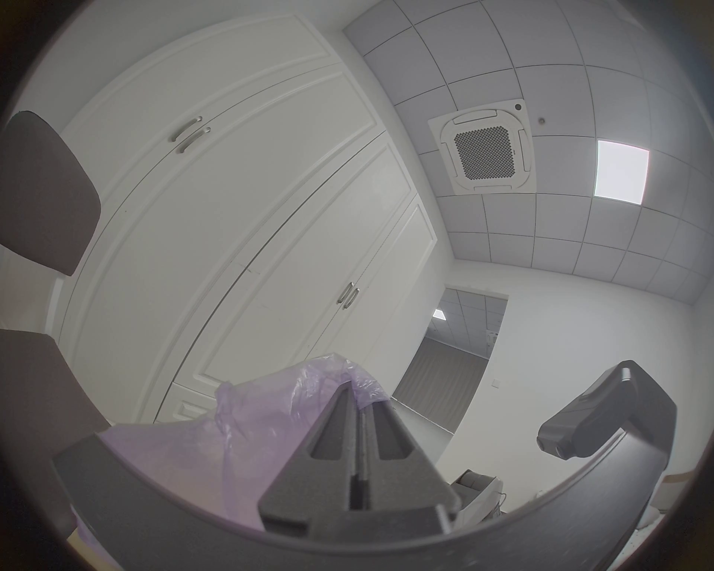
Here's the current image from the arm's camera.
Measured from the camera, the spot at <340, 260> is 76.5 centimetres away.
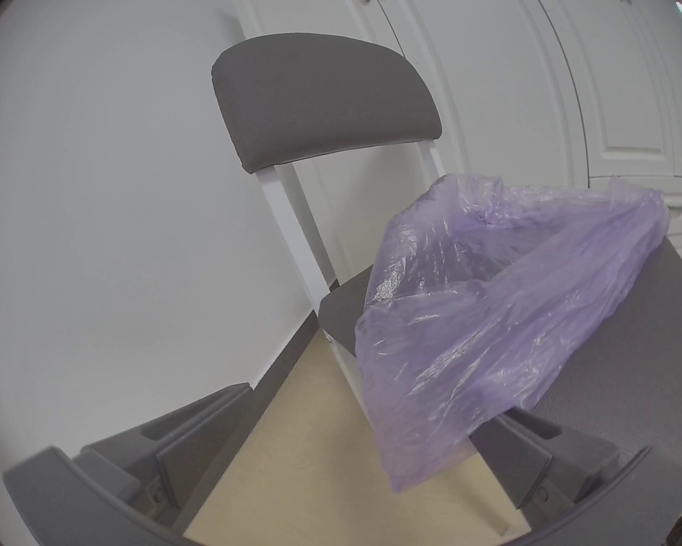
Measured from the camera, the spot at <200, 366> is 50.0 centimetres away.
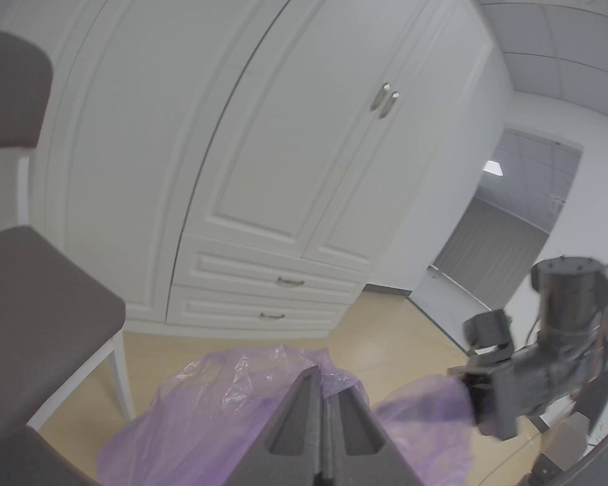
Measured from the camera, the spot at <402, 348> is 133.1 centimetres away.
